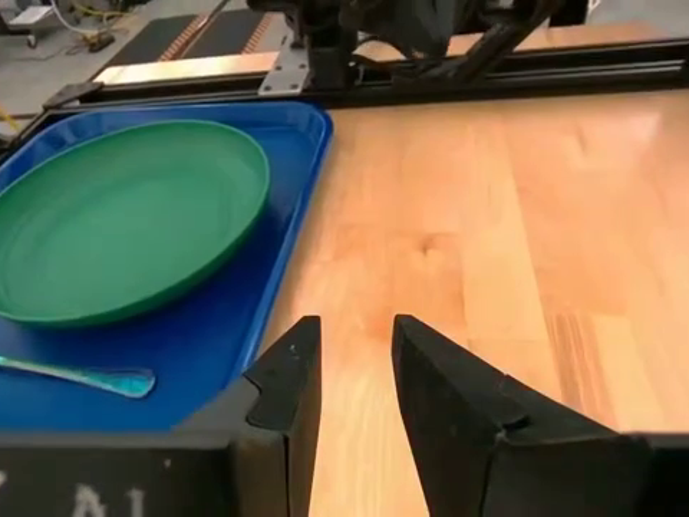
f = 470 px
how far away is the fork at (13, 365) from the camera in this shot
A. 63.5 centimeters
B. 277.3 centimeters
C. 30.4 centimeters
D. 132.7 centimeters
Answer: C. 30.4 centimeters
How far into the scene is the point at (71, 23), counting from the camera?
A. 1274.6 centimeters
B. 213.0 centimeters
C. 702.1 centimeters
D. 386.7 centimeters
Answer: D. 386.7 centimeters
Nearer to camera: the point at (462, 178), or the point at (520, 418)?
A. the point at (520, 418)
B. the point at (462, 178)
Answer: A. the point at (520, 418)
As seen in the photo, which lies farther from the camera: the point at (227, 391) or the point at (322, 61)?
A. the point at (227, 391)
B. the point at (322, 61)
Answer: B. the point at (322, 61)
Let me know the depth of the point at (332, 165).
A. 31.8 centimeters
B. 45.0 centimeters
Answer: B. 45.0 centimeters
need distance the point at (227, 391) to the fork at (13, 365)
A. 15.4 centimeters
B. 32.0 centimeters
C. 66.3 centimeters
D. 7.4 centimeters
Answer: B. 32.0 centimeters
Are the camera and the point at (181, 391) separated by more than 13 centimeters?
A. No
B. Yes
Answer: B. Yes
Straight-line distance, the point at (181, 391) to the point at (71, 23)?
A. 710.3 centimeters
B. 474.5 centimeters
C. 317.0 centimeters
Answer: B. 474.5 centimeters
